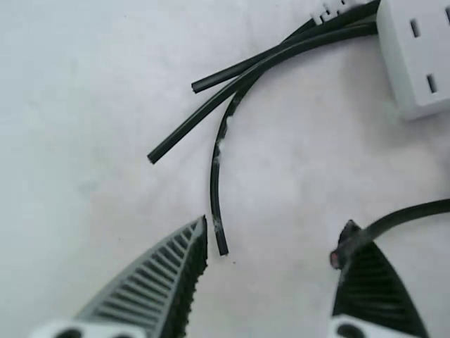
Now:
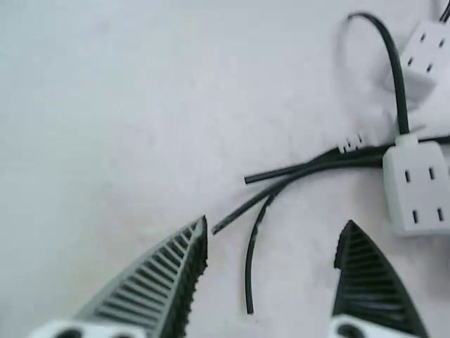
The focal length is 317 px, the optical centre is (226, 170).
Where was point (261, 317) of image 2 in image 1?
[238, 258]
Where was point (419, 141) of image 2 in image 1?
out of view
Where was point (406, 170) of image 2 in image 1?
[412, 20]
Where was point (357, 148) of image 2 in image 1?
[339, 12]
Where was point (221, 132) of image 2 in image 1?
[158, 32]
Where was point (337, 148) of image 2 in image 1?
[311, 19]
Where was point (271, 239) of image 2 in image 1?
[239, 158]
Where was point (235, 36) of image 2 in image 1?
out of view
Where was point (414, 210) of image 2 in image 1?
[429, 75]
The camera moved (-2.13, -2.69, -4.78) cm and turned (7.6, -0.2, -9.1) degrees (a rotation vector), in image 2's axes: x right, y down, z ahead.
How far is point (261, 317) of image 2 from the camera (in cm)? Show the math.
In image 1: (238, 258)
Lens distortion: small
Without the rotation = (238, 258) rotated by (-7.6, 0.2, 9.1) degrees = (222, 306)
Shift in x = 222 - 261 = -39 px
Pixels from centre = 222 - 226 = -4 px
Depth = (focal length * move right - pixels from centre * move ahead) / shift = (317 * (-2.13) - (-4) * (-4.78)) / (-39) = (-675.21 - 19.12) / (-39) = -694.33 / (-39) = 17.8 cm
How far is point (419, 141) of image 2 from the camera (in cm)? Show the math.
In image 1: out of view, so can't triangulate
Depth by eye ~ 18.9 cm
